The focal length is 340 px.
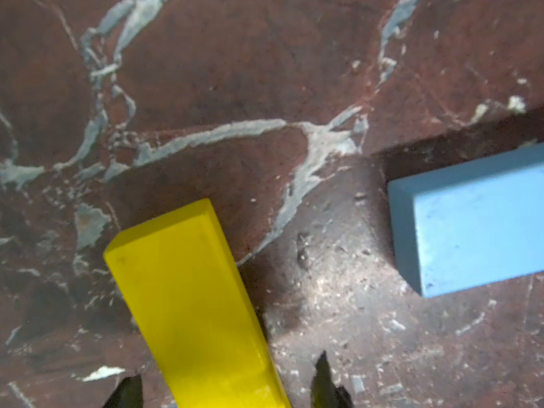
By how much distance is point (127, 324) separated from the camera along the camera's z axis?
0.107 meters

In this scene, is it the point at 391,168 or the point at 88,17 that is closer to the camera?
the point at 88,17

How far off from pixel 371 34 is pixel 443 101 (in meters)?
0.027

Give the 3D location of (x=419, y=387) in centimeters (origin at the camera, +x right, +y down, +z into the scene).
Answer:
(4.9, 5.9, 12.8)

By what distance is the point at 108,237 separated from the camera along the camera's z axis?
0.099m

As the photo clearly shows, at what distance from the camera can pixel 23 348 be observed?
0.105m

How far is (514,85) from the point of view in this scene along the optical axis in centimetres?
10.3

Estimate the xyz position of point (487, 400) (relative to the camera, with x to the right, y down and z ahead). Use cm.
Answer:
(7.4, 6.4, 13.3)

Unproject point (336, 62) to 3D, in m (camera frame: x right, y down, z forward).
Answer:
(0.017, -0.035, 0.095)

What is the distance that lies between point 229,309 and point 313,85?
0.201 ft

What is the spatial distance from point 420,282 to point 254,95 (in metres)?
0.065

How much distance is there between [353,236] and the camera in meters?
0.109

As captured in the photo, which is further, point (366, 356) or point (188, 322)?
point (366, 356)

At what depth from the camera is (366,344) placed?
0.121 metres

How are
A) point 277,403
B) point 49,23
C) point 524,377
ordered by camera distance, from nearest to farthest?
point 49,23, point 277,403, point 524,377

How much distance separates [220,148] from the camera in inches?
3.80

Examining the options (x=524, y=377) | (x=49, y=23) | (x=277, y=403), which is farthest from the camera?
(x=524, y=377)

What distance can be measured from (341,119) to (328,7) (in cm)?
2.7

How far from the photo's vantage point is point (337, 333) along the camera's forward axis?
0.118 metres

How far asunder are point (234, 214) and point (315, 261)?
0.029 m

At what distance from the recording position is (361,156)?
0.337 feet

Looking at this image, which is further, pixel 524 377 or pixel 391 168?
pixel 524 377

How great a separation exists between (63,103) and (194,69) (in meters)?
0.037
